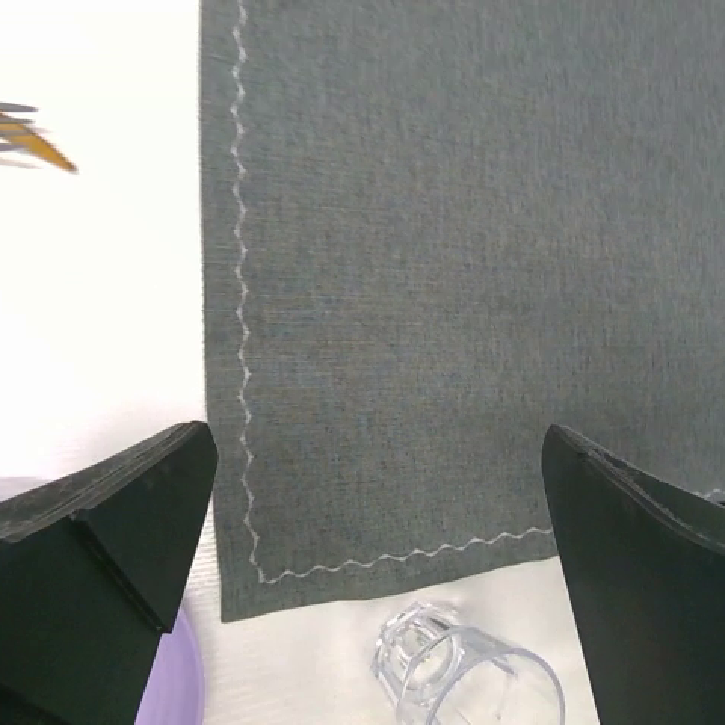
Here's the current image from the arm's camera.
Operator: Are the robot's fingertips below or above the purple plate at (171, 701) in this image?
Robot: Above
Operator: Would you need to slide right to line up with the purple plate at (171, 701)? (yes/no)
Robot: No
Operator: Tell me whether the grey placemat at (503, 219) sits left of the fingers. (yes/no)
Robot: No
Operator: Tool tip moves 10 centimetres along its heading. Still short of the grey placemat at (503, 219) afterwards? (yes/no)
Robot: Yes
